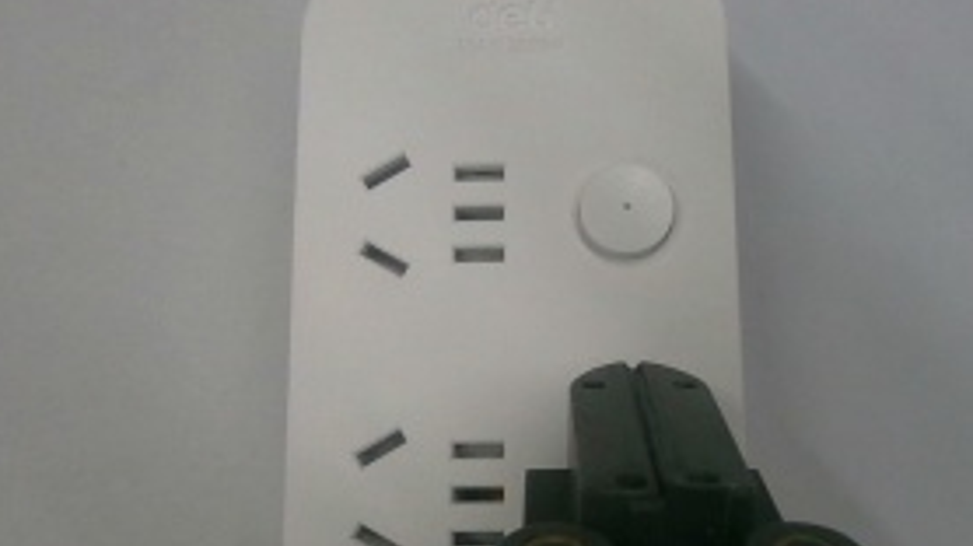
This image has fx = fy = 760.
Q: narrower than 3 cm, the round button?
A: Yes.
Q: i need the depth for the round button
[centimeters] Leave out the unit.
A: 11.4
